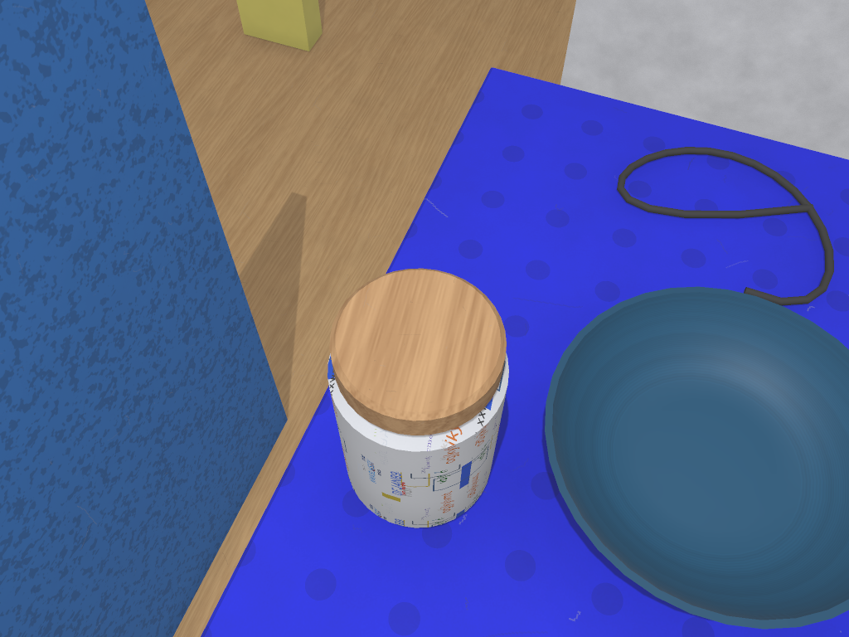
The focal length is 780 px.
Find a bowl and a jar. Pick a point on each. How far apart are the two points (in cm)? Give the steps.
Bowl: at (710, 454), depth ≈ 33.7 cm
Jar: at (418, 393), depth ≈ 24.0 cm
Difference across the image ≈ 13.0 cm
Depth difference = 33.7 - 24.0 = 9.7 cm
Distance = √(difference across the image² + depth difference²) = √(13.0² + 9.7²) = 16.2 cm
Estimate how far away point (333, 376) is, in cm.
26.3
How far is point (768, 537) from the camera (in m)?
0.318
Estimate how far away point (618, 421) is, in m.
0.345
